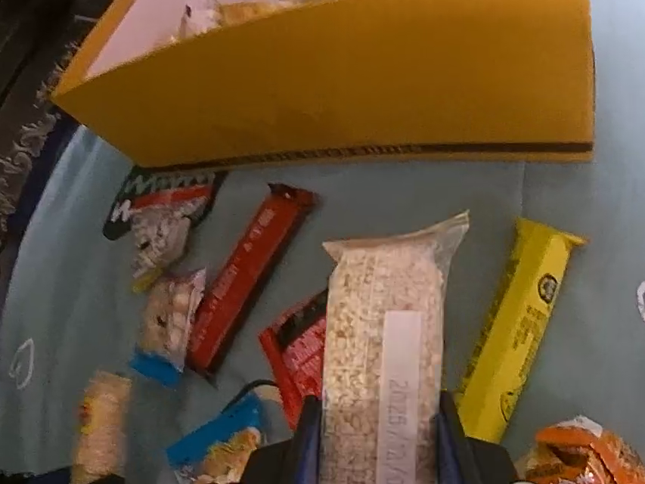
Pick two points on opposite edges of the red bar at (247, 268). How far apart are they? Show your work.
Real span ≈ 12.5 cm
Edge pixels: (189, 367), (297, 187)
Span in the image = √((297 - 189)² + (367 - 187)²) = 210 px
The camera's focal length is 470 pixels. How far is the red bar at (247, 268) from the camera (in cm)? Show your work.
Depth = focal length · real span / span in the image = 470 · 12.5 / 210 = 28.0 cm
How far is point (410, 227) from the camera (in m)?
0.24
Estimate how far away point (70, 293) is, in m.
0.34
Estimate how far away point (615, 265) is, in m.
0.20
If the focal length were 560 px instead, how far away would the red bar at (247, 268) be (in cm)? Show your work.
Depth = focal length · real span / span in the image = 560 · 12.5 / 210 = 33.3 cm
